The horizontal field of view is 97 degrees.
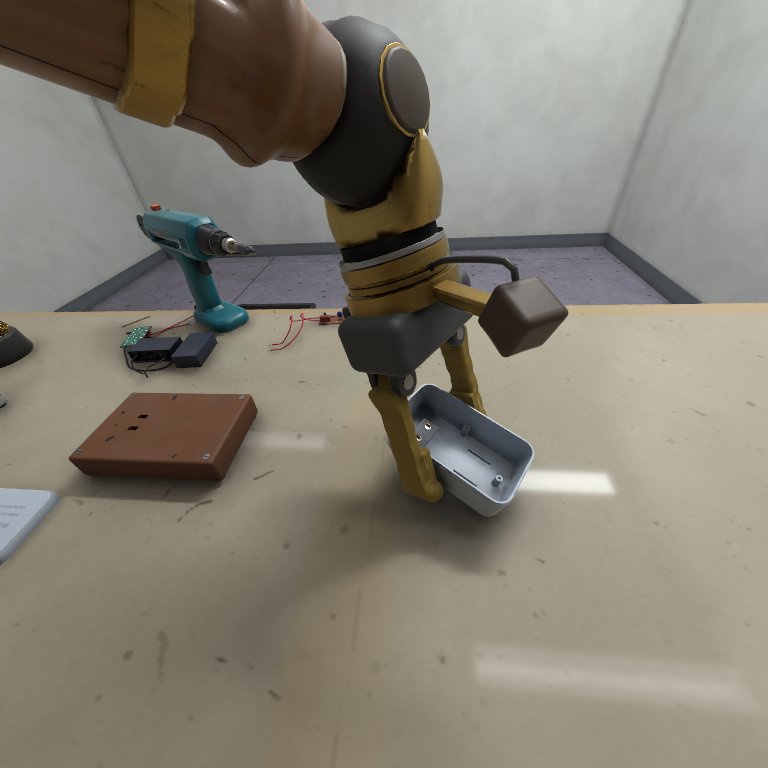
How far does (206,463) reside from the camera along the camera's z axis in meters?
0.270

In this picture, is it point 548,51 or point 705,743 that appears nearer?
point 705,743

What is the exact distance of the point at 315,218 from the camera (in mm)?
2707

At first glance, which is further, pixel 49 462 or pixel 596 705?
pixel 49 462

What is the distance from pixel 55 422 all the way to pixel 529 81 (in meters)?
2.856

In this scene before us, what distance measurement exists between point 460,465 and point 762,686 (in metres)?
0.185

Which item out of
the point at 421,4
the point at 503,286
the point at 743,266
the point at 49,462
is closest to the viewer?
the point at 503,286

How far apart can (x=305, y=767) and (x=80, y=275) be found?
3.047 metres

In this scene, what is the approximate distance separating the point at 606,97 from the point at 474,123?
2.617ft

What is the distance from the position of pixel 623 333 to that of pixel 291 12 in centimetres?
45.9

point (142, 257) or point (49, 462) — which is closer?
point (49, 462)

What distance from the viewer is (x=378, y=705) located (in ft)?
0.577

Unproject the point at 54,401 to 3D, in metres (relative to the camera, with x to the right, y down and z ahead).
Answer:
(-0.378, 0.020, 0.387)

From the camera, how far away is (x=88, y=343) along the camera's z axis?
1.587 feet

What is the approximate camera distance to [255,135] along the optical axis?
0.405 feet

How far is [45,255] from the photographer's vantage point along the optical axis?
2.054m

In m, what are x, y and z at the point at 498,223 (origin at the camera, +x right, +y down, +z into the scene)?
(0.888, -1.244, 2.612)

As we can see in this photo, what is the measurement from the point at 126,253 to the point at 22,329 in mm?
2696

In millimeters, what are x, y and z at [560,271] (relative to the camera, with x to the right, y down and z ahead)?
(1222, -779, 2332)

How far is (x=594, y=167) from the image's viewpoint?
7.643 ft

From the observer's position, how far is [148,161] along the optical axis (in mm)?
2550

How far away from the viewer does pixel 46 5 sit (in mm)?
81

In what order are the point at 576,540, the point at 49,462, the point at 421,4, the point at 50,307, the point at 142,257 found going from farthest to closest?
the point at 142,257, the point at 50,307, the point at 421,4, the point at 49,462, the point at 576,540
